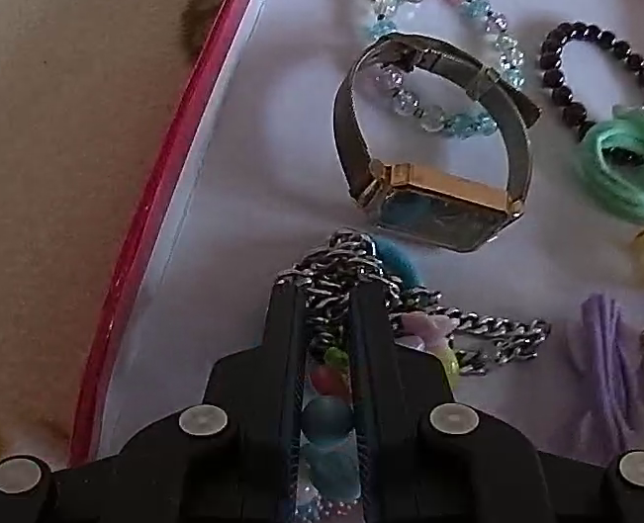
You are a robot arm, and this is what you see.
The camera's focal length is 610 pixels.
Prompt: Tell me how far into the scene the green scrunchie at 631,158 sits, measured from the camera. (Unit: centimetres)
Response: 19.0 centimetres.

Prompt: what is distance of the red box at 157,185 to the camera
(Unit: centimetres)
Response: 11.7 centimetres.

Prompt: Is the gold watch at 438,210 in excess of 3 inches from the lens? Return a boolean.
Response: True

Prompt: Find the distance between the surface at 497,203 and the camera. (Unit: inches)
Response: 5.6 inches.

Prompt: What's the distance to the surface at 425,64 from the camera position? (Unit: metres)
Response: 0.173 metres.

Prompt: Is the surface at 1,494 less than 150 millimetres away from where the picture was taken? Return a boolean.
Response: True

